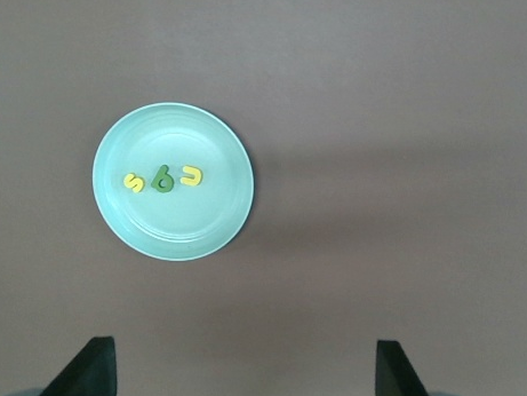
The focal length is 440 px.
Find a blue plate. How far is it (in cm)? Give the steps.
Pixel: (174, 175)
Edges: (93, 181), (253, 181)
Size in pixels = 253 - 93 = 160 px
Physical size ≈ 19.9 cm
Distance = focal length · physical size / size in pixels = 440 · 19.9 / 160 = 54.7 cm
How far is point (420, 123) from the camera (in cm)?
53.9
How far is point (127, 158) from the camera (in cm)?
56.0
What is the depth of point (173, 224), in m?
0.57
